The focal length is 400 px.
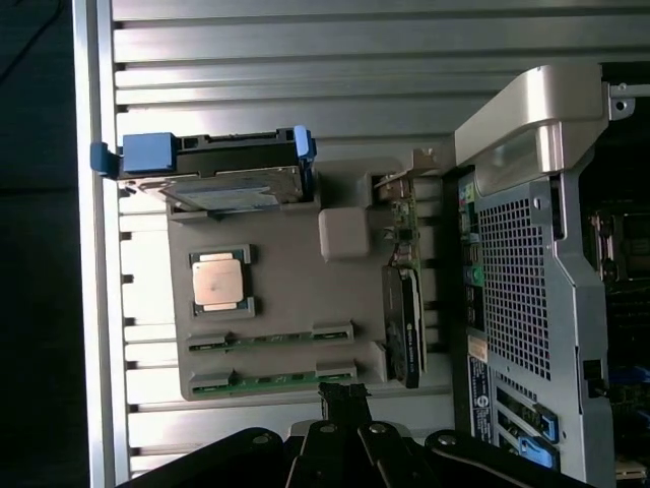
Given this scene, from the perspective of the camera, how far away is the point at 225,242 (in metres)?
0.364

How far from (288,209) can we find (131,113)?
184mm

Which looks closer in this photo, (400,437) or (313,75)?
(400,437)

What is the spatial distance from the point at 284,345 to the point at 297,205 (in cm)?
12.7

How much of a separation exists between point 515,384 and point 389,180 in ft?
0.612

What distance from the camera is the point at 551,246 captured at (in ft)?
0.739

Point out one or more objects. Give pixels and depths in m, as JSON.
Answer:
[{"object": "inner ram stick", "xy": [269, 341], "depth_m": 0.357}, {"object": "outer ram stick", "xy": [275, 382], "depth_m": 0.346}]

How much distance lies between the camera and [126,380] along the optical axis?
369mm

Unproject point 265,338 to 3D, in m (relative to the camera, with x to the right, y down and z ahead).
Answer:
(-0.052, 0.079, 0.356)

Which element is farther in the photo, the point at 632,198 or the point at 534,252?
the point at 632,198

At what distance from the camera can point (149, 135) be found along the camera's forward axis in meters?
0.214

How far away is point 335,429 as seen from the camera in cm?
10.6

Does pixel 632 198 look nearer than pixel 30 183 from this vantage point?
Yes

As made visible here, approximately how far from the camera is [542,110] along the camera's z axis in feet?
0.702

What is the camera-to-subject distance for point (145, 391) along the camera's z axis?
0.368m

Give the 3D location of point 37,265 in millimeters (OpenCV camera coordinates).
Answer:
(-871, 52, 1201)

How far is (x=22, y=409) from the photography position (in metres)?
1.187

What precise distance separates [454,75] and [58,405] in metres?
1.379
